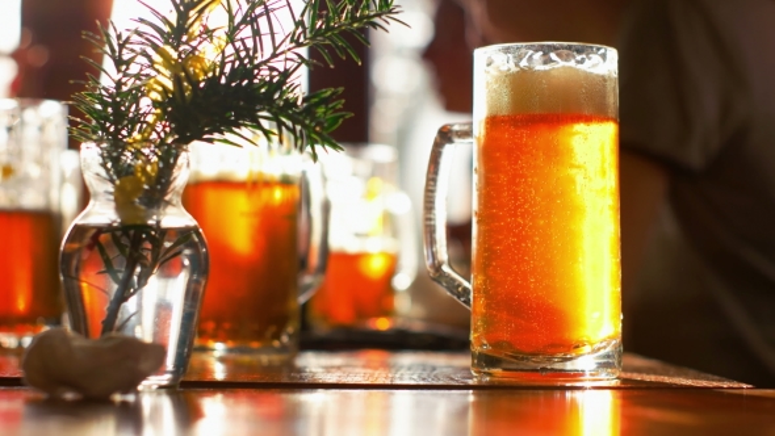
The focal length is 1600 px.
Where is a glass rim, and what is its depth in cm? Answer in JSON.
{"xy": [543, 45], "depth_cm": 83.8}
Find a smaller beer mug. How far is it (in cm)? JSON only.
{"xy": [539, 214], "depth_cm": 82.4}
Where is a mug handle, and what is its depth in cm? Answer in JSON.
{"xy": [440, 212], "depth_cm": 90.8}
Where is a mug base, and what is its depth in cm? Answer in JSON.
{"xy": [551, 367], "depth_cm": 82.9}
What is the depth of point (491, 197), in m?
0.84
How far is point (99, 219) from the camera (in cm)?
78.5
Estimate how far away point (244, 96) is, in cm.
77.7
